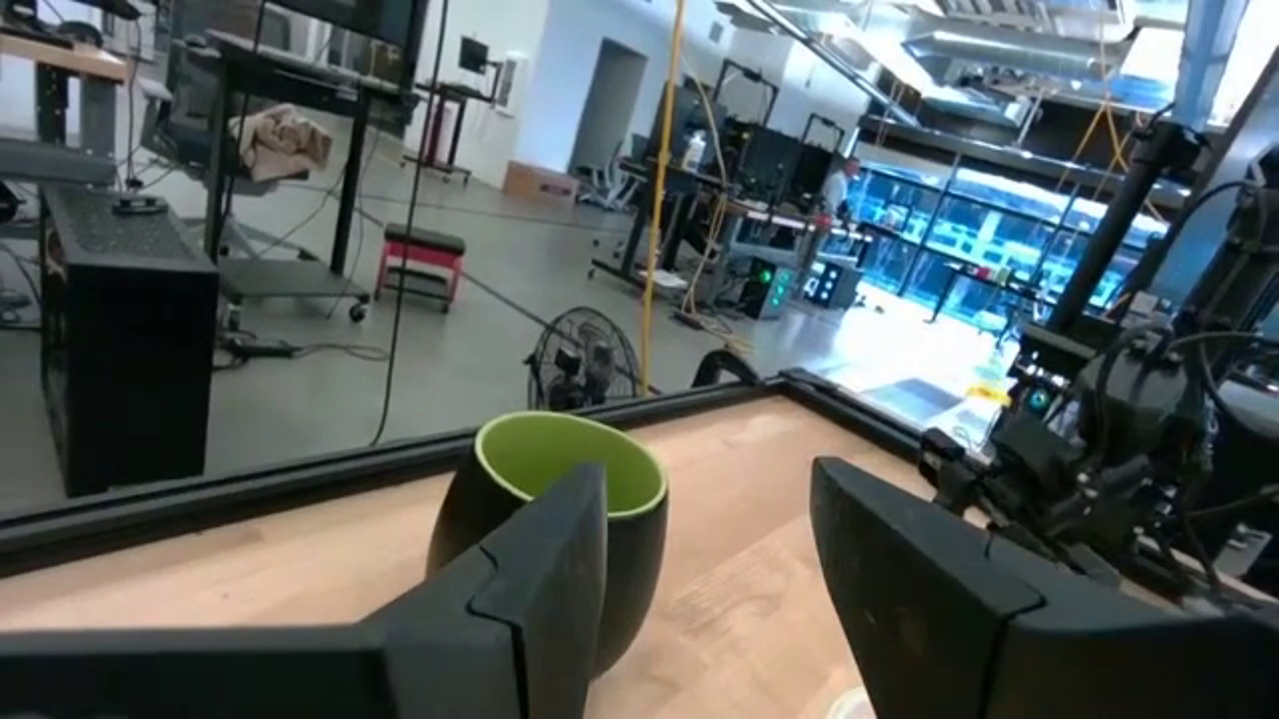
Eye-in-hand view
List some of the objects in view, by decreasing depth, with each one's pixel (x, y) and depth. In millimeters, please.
cardboard box: [522, 180]; 5712 mm
black computer tower: [828, 284]; 4941 mm
computer monitor: [472, 52]; 4915 mm
black computer tower: [766, 290]; 4778 mm
black standing desk: [682, 184]; 4508 mm
red step stool: [440, 250]; 3251 mm
beige cloth: [276, 142]; 2620 mm
black office chair: [176, 128]; 2528 mm
black standing desk: [238, 66]; 2414 mm
black fan: [582, 358]; 1930 mm
black computer tower: [128, 310]; 1357 mm
black and green cup: [516, 458]; 299 mm

